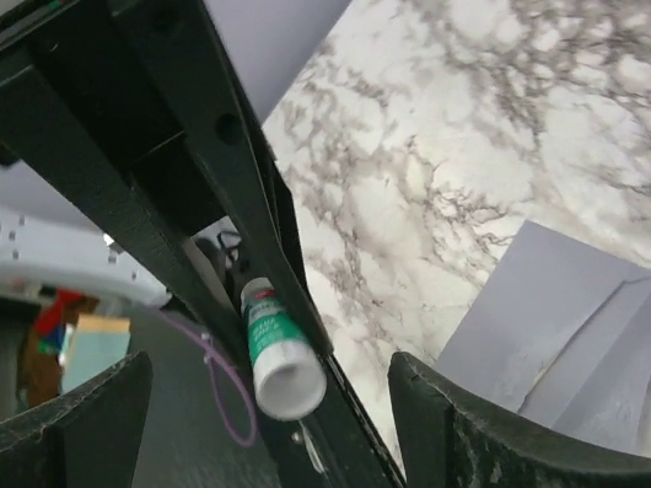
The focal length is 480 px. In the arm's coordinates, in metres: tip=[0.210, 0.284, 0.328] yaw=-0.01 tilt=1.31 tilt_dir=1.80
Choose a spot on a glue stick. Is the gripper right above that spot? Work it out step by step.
Glue stick: pixel (290, 381)
Going straight down, the gripper lands at: (268, 361)
Offset right in the picture: about 0.012 m
Offset up in the picture: about -0.009 m
Picture right, in the arm's axes = (cos(yaw), sin(yaw)) = (cos(-0.01), sin(-0.01)) = (1.000, -0.010)
Picture up, in the arm's axes = (-sin(yaw), cos(yaw)) = (0.010, 1.000)
Move = offset right * picture right + offset up * picture up = 0.012 * (1.000, -0.010) + (-0.009) * (0.010, 1.000) = (0.012, -0.009) m
New position = tip + move = (0.210, 0.284) + (0.012, -0.009) = (0.222, 0.275) m
Length of the move = sqrt(0.012^2 + (-0.009)^2) = 0.015 m
Lined up (within 0.02 m)? 0.015 < 0.02, so yes
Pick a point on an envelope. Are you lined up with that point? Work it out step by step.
Envelope: pixel (555, 343)
Going straight down, the gripper lands at: (268, 361)
Offset right in the picture: about 0.007 m
Offset up in the picture: about 0.061 m
Picture right, in the arm's axes = (cos(yaw), sin(yaw)) = (cos(-0.01), sin(-0.01)) = (1.000, -0.010)
Picture up, in the arm's axes = (-sin(yaw), cos(yaw)) = (0.010, 1.000)
Move = offset right * picture right + offset up * picture up = 0.007 * (1.000, -0.010) + 0.061 * (0.010, 1.000) = (0.008, 0.061) m
New position = tip + move = (0.210, 0.284) + (0.008, 0.061) = (0.218, 0.345) m
Length of the move = sqrt(0.008^2 + 0.061^2) = 0.062 m
Lined up (within 0.02 m)? 0.062 >= 0.02, so no
